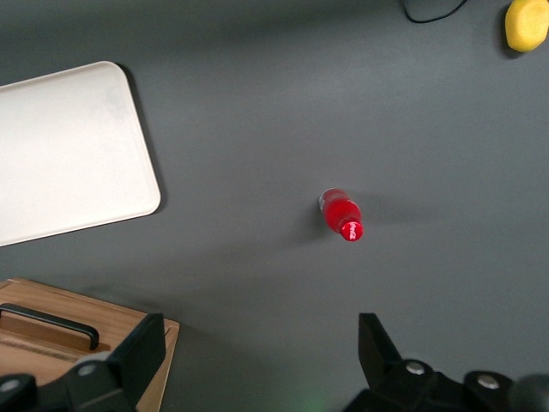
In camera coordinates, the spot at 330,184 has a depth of 586mm.
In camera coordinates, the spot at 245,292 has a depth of 629mm.
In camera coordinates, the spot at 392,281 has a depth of 623mm.
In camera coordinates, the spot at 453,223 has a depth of 599mm.
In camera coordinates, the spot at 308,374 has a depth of 664mm.
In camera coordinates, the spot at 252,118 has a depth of 565mm.
